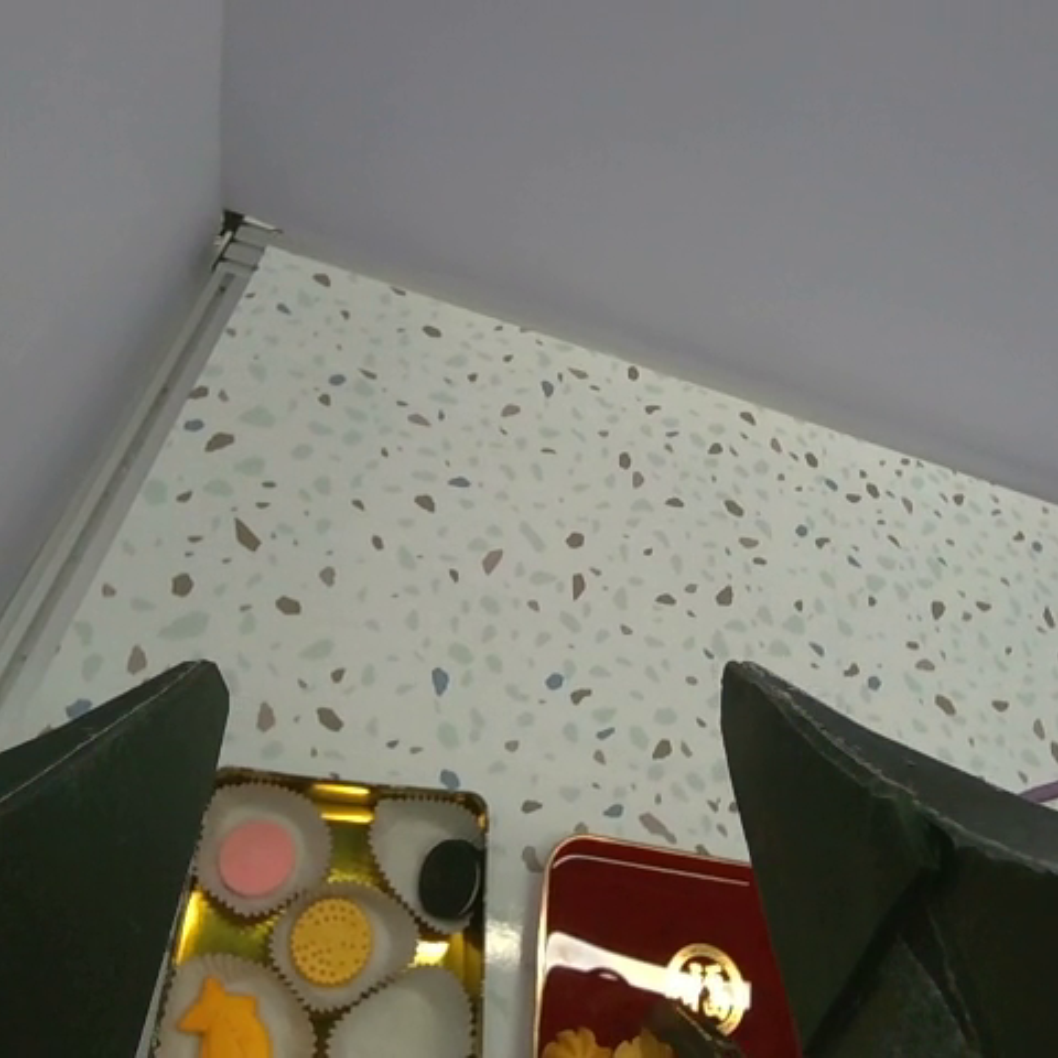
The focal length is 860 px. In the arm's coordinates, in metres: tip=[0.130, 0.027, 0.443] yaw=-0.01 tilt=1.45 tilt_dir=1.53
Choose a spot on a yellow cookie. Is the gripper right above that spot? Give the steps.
Yellow cookie: at (333, 942)
Spot straight below the gripper: (300, 984)
Gap right in the image ≈ 0.016 m
Gap up in the image ≈ 0.022 m
Image right, in the arm's axes = (cos(yaw), sin(yaw)) = (cos(-0.01), sin(-0.01)) = (1.000, -0.010)
Image up, in the arm's axes = (-sin(yaw), cos(yaw)) = (0.010, 1.000)
Move = gap right * image right + gap up * image up = 0.016 * (1.000, -0.010) + 0.022 * (0.010, 1.000) = (0.016, 0.022) m
New position = tip + move = (0.130, 0.027) + (0.016, 0.022) = (0.146, 0.049) m
Length of the move = sqrt(0.016^2 + 0.022^2) = 0.027 m
Lined up (within 0.02 m)? 0.027 >= 0.02, so no
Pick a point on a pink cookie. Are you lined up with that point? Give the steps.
Pink cookie: at (254, 854)
Spot straight below the gripper: (300, 984)
Gap right in the image ≈ -0.036 m
Gap up in the image ≈ 0.067 m
Image right, in the arm's axes = (cos(yaw), sin(yaw)) = (cos(-0.01), sin(-0.01)) = (1.000, -0.010)
Image up, in the arm's axes = (-sin(yaw), cos(yaw)) = (0.010, 1.000)
Move = gap right * image right + gap up * image up = -0.036 * (1.000, -0.010) + 0.067 * (0.010, 1.000) = (-0.035, 0.067) m
New position = tip + move = (0.130, 0.027) + (-0.035, 0.067) = (0.095, 0.094) m
Length of the move = sqrt((-0.035)^2 + 0.067^2) = 0.076 m
Lined up (within 0.02 m)? 0.076 >= 0.02, so no
